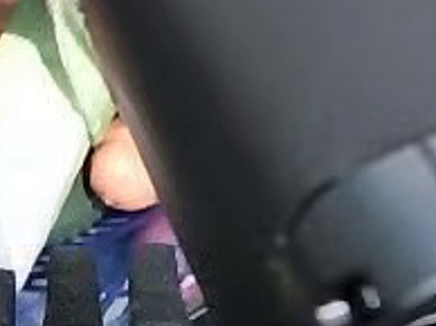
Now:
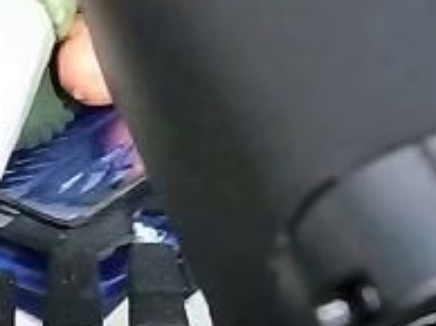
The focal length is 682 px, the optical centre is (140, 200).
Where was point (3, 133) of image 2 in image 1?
[33, 231]
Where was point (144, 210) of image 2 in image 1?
out of view
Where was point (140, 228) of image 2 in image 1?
out of view
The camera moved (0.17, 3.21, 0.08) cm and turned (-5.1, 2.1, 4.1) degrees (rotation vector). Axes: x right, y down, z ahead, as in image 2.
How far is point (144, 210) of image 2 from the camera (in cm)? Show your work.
Same point in image 1: out of view, so can't triangulate
Depth by eye ≈ 22.4 cm
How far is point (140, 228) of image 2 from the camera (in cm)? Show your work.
Same point in image 1: out of view, so can't triangulate
Depth by eye ≈ 22.1 cm
